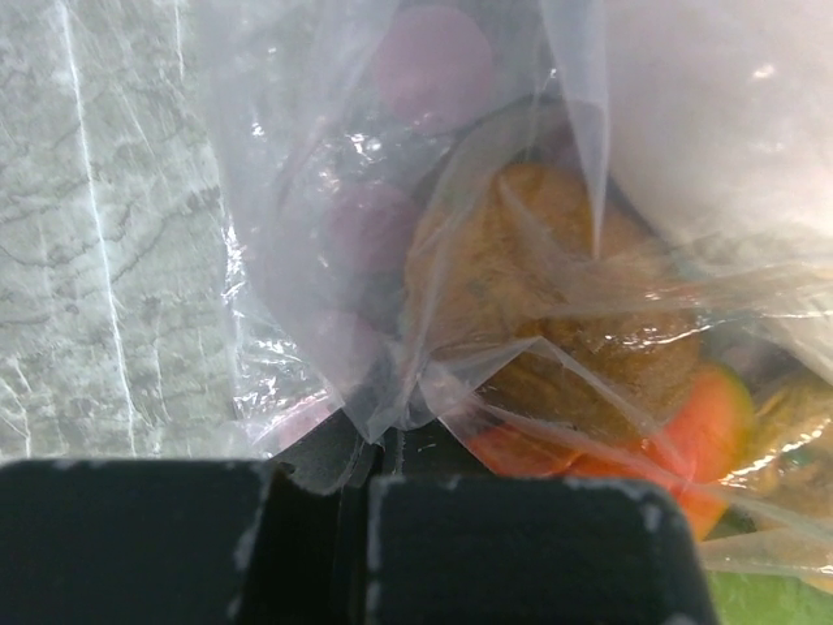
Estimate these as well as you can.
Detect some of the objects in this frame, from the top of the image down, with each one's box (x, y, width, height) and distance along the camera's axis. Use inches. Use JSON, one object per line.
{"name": "white round object", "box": [605, 0, 228, 383], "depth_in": 4.6}
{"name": "pink round object", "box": [372, 5, 123, 130], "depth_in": 4.5}
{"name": "brown bread bun", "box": [405, 164, 295, 277], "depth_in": 5.2}
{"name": "pink round object", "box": [328, 182, 91, 90], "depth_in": 5.4}
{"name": "red tomato", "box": [469, 365, 285, 173], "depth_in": 5.1}

